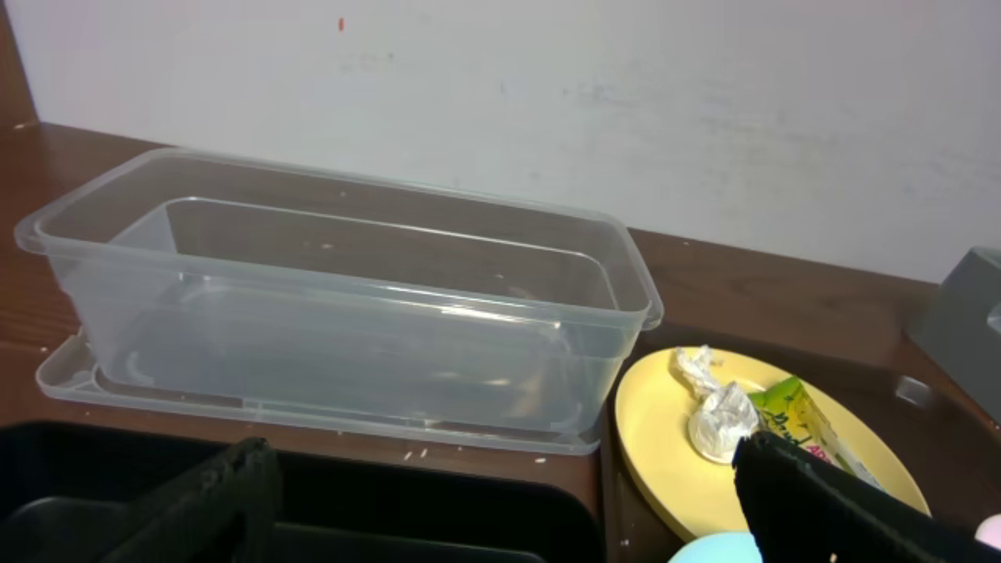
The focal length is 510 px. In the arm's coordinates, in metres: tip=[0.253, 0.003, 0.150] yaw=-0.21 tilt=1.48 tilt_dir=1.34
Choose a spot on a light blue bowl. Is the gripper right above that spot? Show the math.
Light blue bowl: at (731, 541)
Going straight down, the gripper lands: below the image
Offset right in the image ≈ 0.126 m
Offset up in the image ≈ 0.067 m
Image right, in the arm's axes = (cos(yaw), sin(yaw)) = (cos(-0.21), sin(-0.21)) = (0.978, -0.208)
Image up, in the arm's axes = (-sin(yaw), cos(yaw)) = (0.208, 0.978)
Move = offset right × image right + offset up × image up = 0.126 × (0.978, -0.208) + 0.067 × (0.208, 0.978) = (0.137, 0.039) m
Goal = tip + move = (0.253, 0.003) + (0.137, 0.039) = (0.390, 0.042) m
Length of the move = √(0.137² + 0.039²) = 0.142 m
Lined up (within 0.02 m)? 0.142 ≥ 0.02, so no
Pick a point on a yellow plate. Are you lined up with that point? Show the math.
Yellow plate: at (685, 484)
Going straight down, the gripper lands: below the image
Offset right in the image ≈ 0.142 m
Offset up in the image ≈ 0.130 m
Image right, in the arm's axes = (cos(yaw), sin(yaw)) = (cos(-0.21), sin(-0.21)) = (0.978, -0.208)
Image up, in the arm's axes = (-sin(yaw), cos(yaw)) = (0.208, 0.978)
Move = offset right × image right + offset up × image up = 0.142 × (0.978, -0.208) + 0.130 × (0.208, 0.978) = (0.166, 0.098) m
Goal = tip + move = (0.253, 0.003) + (0.166, 0.098) = (0.419, 0.101) m
Length of the move = √(0.166² + 0.098²) = 0.193 m
Lined up (within 0.02 m)? 0.193 ≥ 0.02, so no
